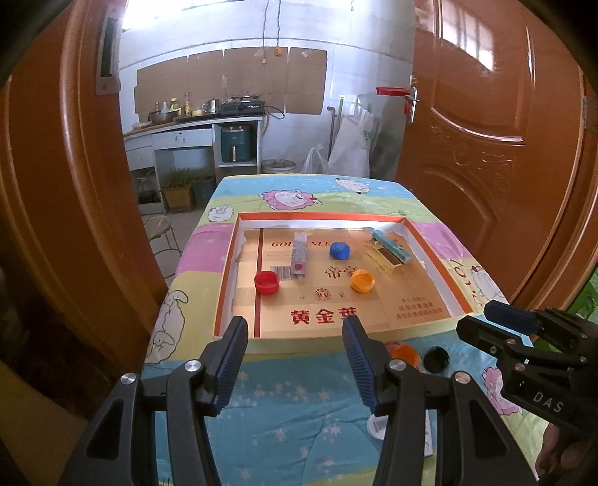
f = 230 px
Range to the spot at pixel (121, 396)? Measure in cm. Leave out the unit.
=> 5.1
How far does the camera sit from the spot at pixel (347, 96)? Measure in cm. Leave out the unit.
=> 165.4
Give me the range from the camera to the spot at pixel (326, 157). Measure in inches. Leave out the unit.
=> 72.4
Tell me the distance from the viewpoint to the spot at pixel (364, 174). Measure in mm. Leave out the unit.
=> 1400
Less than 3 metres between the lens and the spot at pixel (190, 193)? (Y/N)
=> Y.
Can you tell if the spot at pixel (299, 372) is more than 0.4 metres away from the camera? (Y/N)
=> N.
